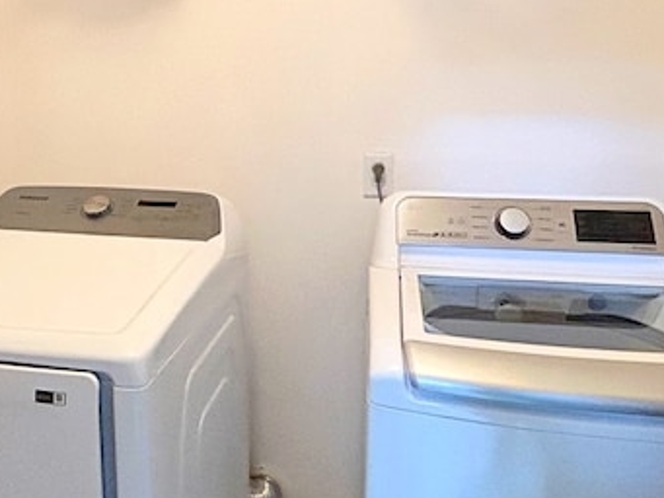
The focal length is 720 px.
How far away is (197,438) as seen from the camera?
4.44 feet

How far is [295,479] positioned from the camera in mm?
2119

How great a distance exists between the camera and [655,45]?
1749 millimetres

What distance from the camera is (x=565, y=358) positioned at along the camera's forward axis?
1.11 metres

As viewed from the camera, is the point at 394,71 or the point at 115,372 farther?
the point at 394,71

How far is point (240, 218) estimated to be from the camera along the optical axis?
1.78 metres

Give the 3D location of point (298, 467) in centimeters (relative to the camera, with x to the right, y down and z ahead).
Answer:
(-10, 62, 211)

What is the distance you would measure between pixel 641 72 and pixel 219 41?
3.38 feet

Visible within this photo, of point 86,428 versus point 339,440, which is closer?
point 86,428

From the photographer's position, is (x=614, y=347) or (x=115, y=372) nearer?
(x=115, y=372)

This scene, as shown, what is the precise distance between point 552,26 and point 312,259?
2.73ft

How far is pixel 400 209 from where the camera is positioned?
1634mm

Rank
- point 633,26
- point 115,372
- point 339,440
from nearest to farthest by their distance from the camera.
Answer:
1. point 115,372
2. point 633,26
3. point 339,440

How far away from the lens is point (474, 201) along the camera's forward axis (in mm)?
1640

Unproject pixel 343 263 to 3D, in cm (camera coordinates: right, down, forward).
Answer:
(3, 4, 195)

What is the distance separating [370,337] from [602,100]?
0.98 m

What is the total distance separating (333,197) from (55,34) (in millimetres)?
895

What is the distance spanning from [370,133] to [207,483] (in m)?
0.94

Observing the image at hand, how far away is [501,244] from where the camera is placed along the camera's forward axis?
1579 millimetres

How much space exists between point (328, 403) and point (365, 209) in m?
0.56

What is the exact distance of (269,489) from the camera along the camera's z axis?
207 cm

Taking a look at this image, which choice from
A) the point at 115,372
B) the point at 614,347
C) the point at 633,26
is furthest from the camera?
the point at 633,26

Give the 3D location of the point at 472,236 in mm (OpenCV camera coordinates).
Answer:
(294, -31, 1595)
